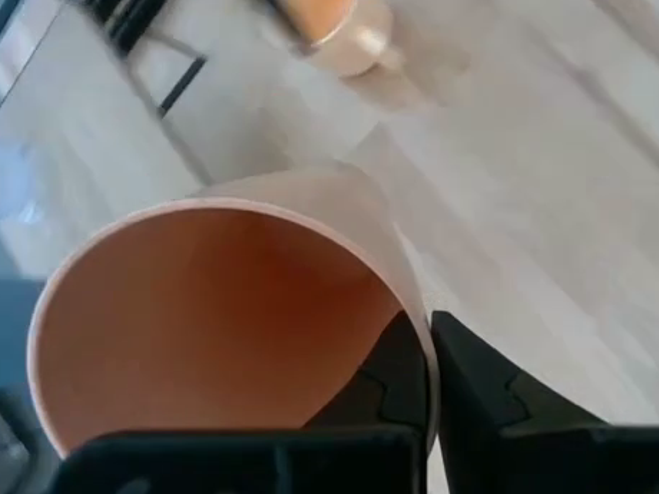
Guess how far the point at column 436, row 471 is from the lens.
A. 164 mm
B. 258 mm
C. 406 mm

C

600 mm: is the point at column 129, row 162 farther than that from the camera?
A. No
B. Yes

A

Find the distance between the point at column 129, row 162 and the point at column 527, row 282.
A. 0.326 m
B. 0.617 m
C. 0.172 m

A

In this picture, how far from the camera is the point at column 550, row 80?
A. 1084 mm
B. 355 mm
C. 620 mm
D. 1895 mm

B

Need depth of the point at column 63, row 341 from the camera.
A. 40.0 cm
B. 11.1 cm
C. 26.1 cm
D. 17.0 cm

B

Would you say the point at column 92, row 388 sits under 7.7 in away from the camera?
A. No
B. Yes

B

